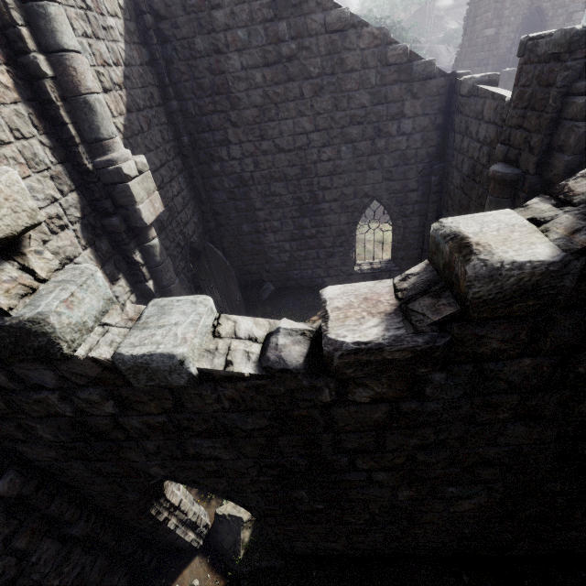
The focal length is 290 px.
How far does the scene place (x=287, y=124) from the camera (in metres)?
9.53

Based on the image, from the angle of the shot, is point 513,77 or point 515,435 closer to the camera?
point 515,435

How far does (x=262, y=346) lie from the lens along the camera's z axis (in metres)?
2.81

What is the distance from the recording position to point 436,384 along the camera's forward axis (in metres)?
2.59

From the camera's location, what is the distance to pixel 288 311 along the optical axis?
36.6 feet

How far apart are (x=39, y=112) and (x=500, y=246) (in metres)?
7.02

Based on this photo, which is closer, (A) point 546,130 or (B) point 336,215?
(A) point 546,130

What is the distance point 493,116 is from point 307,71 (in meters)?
5.29

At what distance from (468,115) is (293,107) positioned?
16.6 ft

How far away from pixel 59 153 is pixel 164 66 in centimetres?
541

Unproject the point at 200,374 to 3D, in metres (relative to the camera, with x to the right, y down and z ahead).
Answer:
(-0.84, 0.74, 2.64)

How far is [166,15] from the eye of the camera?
26.9ft

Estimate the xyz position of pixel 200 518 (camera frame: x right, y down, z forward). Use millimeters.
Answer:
(-1944, 4769, 6191)

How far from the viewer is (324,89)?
29.4 feet

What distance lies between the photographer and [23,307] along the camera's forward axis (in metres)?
2.45

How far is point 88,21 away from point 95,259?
517 cm

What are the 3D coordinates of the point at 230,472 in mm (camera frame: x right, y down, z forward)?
(-794, 2267, 3711)

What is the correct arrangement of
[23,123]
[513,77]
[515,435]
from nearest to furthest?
[515,435] → [23,123] → [513,77]

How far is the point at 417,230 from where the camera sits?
1150 centimetres

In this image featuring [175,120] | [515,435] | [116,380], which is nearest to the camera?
[116,380]

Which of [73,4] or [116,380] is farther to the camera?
[73,4]

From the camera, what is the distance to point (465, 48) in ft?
76.6

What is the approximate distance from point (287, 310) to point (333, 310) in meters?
9.54
